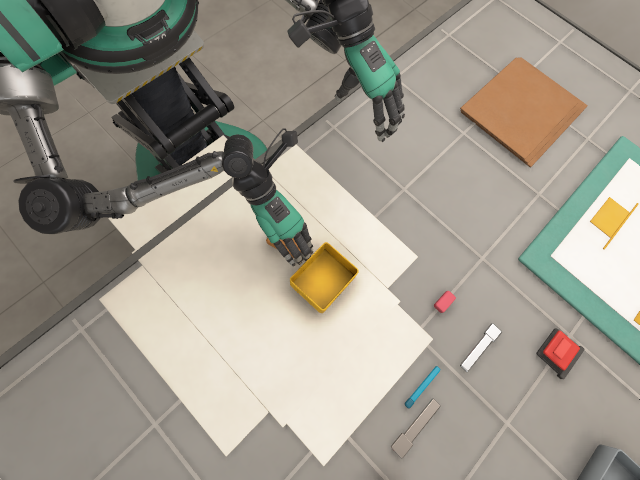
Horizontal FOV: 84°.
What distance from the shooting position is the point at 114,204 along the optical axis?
0.608 meters

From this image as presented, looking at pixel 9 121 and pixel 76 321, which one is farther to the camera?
pixel 9 121

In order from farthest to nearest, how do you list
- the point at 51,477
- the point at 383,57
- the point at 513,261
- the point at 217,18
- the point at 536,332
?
the point at 217,18, the point at 513,261, the point at 536,332, the point at 51,477, the point at 383,57

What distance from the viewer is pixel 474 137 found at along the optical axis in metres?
0.971

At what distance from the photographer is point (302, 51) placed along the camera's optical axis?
1.967 metres

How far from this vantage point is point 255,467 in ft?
2.242

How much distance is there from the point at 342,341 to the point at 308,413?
6.17 inches

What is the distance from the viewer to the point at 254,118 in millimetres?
1802

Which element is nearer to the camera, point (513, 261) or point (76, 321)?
point (76, 321)

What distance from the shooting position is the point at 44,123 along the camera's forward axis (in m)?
0.617

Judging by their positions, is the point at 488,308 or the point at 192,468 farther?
the point at 488,308

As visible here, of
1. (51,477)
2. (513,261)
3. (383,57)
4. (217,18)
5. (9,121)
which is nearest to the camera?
(383,57)

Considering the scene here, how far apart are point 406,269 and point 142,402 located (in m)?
0.622

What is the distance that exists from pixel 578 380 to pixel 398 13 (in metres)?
2.120

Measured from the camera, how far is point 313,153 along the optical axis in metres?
0.922

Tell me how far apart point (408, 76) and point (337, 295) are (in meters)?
0.685

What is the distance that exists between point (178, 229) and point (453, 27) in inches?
39.81

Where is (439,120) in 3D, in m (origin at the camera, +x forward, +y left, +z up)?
(0.982, -0.329, 0.329)

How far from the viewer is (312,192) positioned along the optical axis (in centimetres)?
88.0

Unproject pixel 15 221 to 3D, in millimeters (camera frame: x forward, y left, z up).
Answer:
(1548, 1320, 80)

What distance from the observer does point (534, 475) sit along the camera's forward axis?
0.709m

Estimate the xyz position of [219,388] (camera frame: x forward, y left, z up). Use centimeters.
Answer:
(72.1, 20.3, -30.0)

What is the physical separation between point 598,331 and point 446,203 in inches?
17.51
